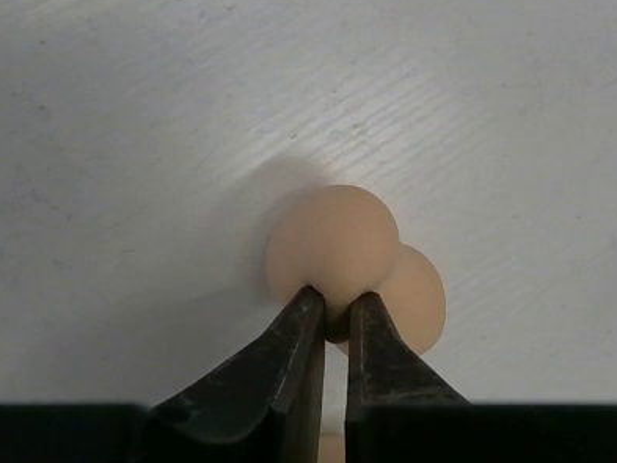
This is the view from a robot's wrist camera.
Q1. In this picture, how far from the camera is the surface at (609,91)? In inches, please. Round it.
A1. 7

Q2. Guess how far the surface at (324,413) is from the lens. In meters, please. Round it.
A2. 0.19

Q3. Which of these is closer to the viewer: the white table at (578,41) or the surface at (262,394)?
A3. surface at (262,394)

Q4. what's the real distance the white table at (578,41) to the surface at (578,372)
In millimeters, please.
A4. 118

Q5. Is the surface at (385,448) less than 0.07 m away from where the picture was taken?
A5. Yes

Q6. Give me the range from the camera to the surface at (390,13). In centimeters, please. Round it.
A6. 16

